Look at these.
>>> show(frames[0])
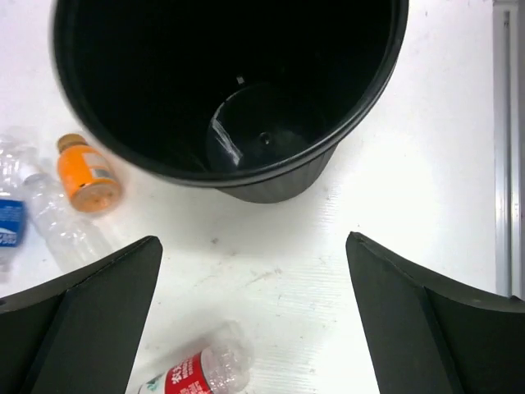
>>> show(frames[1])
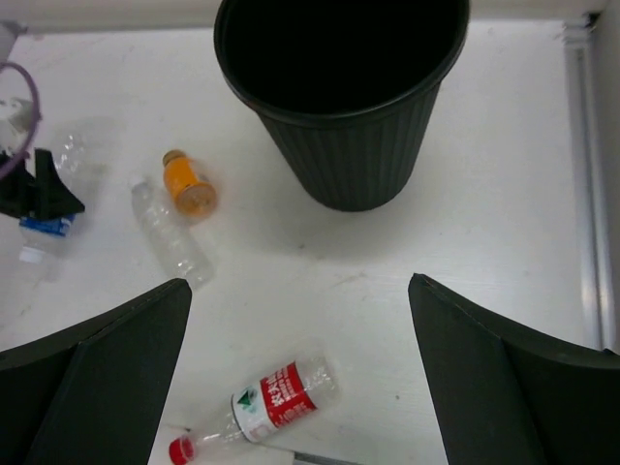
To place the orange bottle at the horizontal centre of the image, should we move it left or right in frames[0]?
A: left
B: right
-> B
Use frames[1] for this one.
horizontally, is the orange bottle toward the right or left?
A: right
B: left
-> B
